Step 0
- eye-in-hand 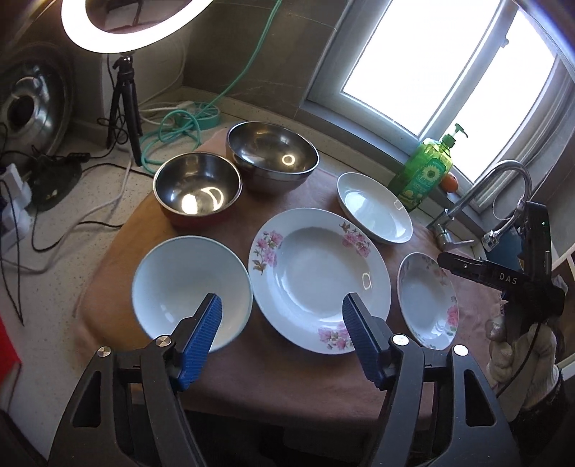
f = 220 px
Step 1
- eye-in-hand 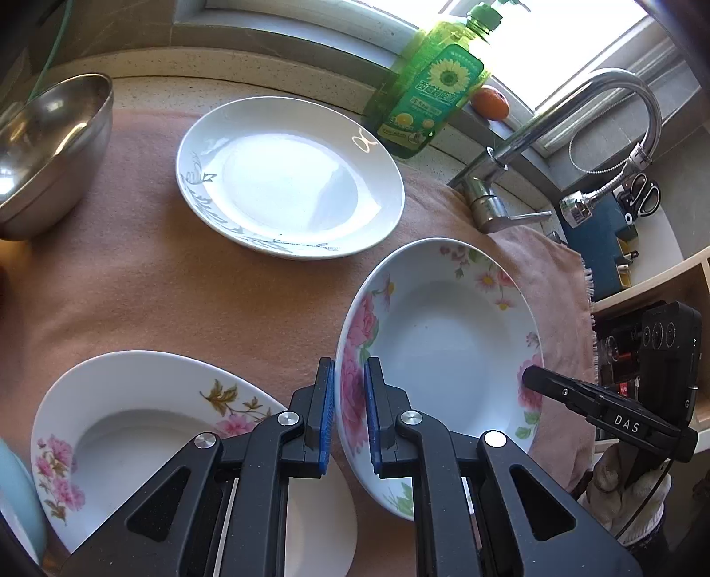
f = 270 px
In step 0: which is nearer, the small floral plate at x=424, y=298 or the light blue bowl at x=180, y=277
Between the small floral plate at x=424, y=298 and the light blue bowl at x=180, y=277, the one more in the foreground is the light blue bowl.
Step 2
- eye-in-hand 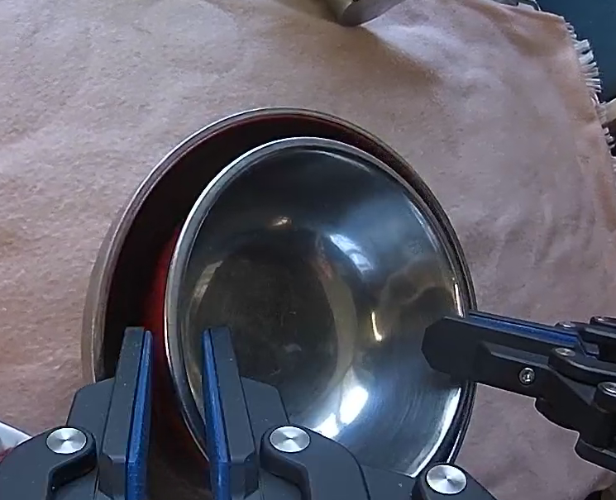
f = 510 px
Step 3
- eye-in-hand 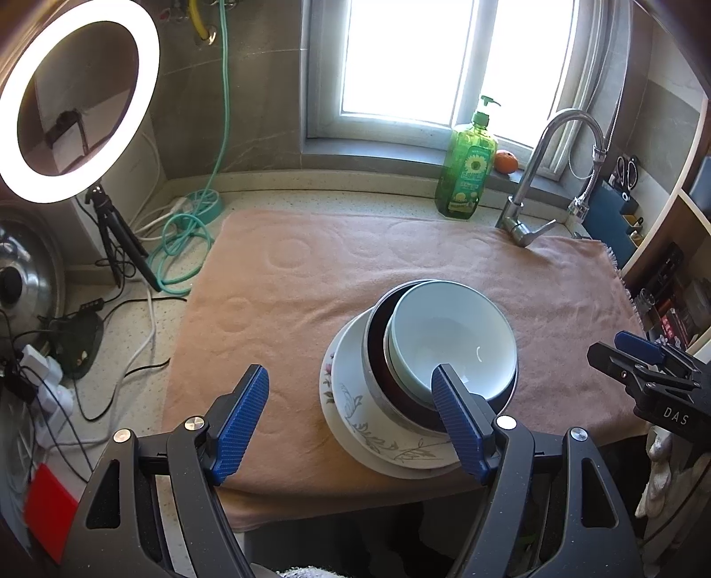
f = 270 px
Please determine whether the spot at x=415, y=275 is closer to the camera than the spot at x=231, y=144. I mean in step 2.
No.
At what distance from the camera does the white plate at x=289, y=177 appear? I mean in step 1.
The photo places the white plate at x=289, y=177 at a depth of 20.4 centimeters.
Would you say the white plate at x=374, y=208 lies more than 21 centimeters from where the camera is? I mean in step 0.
Yes.
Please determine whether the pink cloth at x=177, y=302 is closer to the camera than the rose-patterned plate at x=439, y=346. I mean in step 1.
Yes.
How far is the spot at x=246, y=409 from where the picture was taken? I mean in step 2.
The distance between the camera and the spot at x=246, y=409 comes out to 9.1 centimeters.
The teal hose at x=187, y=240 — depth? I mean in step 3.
From the look of it, the teal hose at x=187, y=240 is 46.3 centimeters from the camera.
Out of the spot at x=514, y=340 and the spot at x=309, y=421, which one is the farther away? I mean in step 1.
Between the spot at x=309, y=421 and the spot at x=514, y=340, the one that lies farther from the camera is the spot at x=514, y=340.
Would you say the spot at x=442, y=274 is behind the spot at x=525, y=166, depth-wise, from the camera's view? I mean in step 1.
No.
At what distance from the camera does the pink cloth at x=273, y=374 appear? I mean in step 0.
The distance from the camera to the pink cloth at x=273, y=374 is 20.5 centimeters.
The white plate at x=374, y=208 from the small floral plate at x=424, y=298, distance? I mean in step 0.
distance from the white plate at x=374, y=208 to the small floral plate at x=424, y=298 is roughly 20.6 centimeters
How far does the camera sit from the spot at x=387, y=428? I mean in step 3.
From the lens, the spot at x=387, y=428 is about 23.3 centimeters away.
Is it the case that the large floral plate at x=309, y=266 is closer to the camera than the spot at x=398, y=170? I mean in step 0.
Yes.
